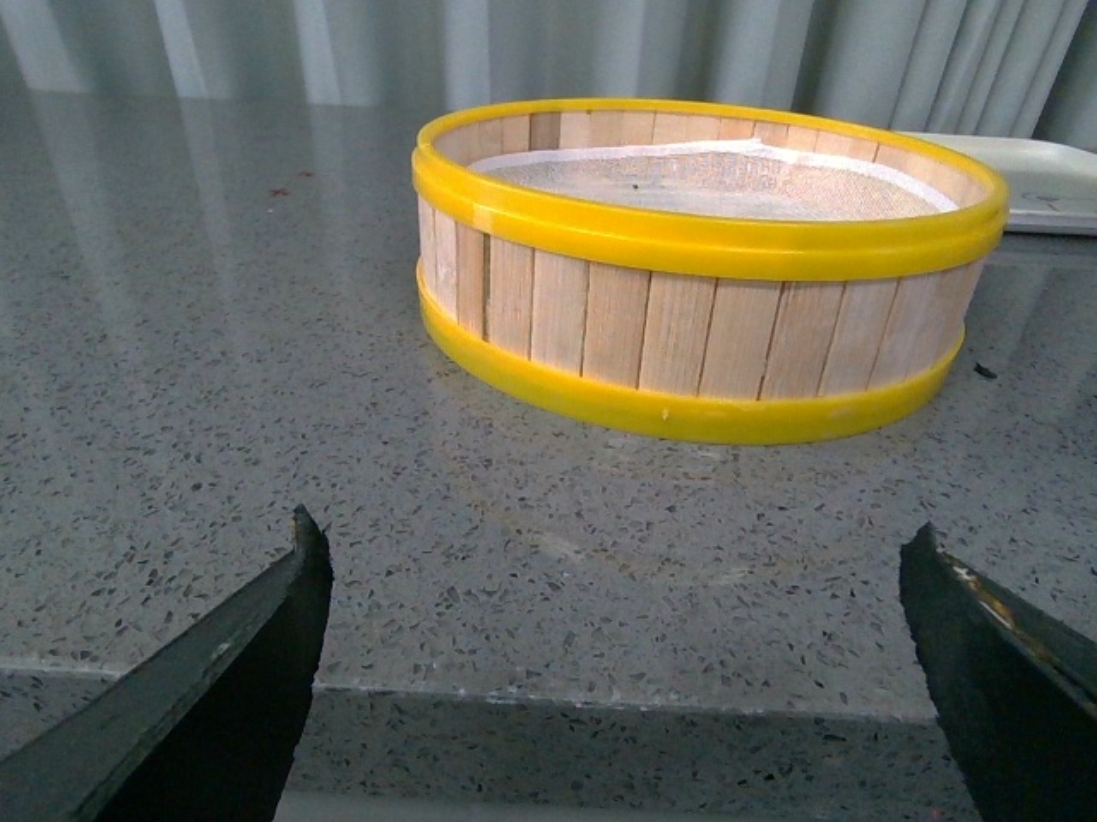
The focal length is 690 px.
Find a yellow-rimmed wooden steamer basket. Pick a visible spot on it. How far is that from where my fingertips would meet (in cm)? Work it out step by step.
Where the fingertips would meet: pixel (607, 564), depth ≈ 10.2 cm
Yellow-rimmed wooden steamer basket: pixel (645, 321), depth ≈ 19.5 cm
Ahead = object depth - fingertip depth = 19.5 - 10.2 = 9.3 cm
Right of the fingertips ≈ 1.9 cm
Down from the fingertips ≈ -5.0 cm
Straight-line distance = √(ahead² + right² + down²) = √(9.3² + 1.9² + (-5.0)²) = 10.7 cm
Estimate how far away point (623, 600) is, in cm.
15.7
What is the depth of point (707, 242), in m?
0.18
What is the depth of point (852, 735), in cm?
13.6
